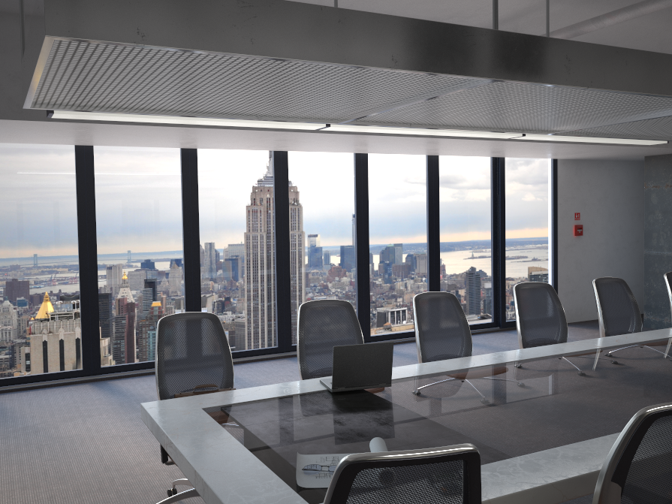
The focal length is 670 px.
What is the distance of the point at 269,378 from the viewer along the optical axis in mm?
7230

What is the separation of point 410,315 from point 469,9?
488 centimetres

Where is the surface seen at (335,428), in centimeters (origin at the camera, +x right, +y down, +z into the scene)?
(0, 85, 321)

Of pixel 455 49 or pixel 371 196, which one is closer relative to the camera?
pixel 455 49

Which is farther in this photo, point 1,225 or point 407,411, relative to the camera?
point 1,225

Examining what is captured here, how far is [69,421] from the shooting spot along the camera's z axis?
19.2 feet

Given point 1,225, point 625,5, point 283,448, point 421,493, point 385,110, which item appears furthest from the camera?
point 1,225

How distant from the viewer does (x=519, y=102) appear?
3.32 metres

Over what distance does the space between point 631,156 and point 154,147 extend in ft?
22.5

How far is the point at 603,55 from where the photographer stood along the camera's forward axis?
114 inches

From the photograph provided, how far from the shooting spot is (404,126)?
4.02 m

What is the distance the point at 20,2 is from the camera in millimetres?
3026

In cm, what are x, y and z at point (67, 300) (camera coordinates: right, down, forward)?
(-290, 52, 714)

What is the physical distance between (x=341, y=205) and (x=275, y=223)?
0.96m

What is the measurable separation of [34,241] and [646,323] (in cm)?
844

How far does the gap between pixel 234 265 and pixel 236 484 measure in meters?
5.56

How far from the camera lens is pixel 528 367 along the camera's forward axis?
173 inches

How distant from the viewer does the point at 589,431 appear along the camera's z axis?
123 inches

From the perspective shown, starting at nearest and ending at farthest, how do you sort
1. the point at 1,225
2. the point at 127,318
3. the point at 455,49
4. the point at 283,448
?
the point at 455,49, the point at 283,448, the point at 1,225, the point at 127,318

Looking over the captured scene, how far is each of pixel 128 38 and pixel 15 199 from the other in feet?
18.4

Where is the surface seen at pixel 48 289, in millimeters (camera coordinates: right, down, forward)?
(-3059, 399, 7045)

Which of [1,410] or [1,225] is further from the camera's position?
[1,225]

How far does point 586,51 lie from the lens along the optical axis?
284cm
